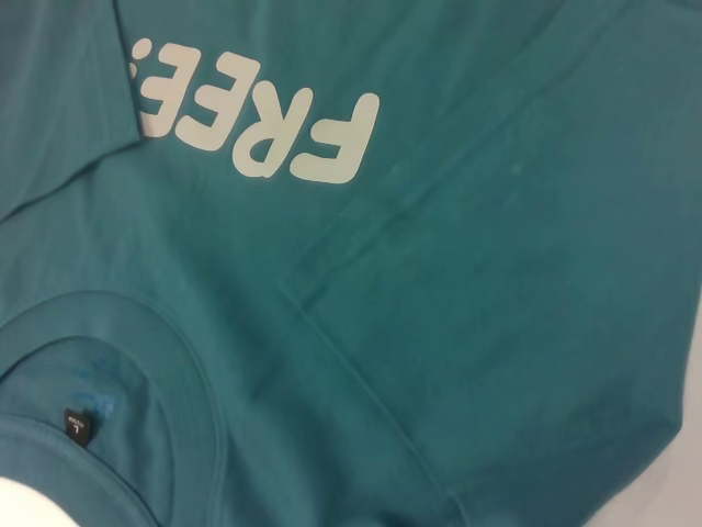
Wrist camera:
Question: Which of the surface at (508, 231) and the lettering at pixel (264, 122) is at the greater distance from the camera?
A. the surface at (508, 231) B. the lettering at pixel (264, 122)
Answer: B.

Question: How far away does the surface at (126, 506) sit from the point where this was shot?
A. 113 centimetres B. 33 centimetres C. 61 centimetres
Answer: B.

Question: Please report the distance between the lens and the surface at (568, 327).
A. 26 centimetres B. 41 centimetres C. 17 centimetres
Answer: A.

